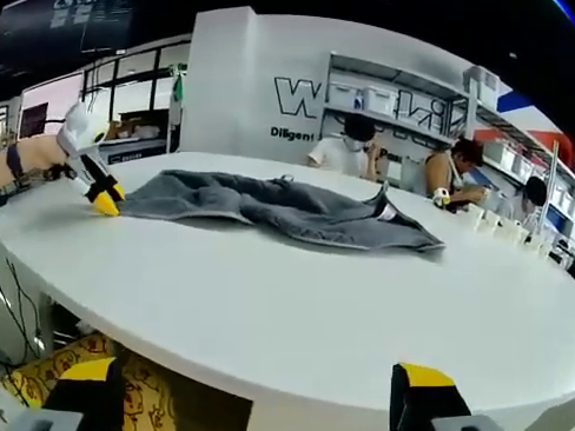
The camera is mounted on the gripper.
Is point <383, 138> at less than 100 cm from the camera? no
